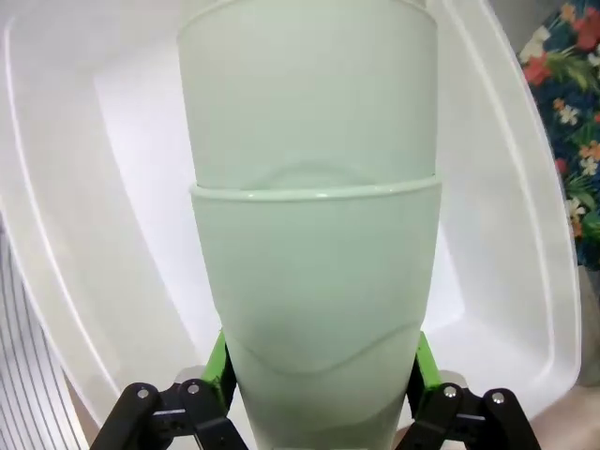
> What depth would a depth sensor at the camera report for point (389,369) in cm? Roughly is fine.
9cm
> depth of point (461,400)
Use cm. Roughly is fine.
9cm
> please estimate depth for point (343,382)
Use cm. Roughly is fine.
8cm
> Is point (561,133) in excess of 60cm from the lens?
no
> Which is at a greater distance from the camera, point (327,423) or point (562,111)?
point (562,111)
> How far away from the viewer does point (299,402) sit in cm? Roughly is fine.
9cm
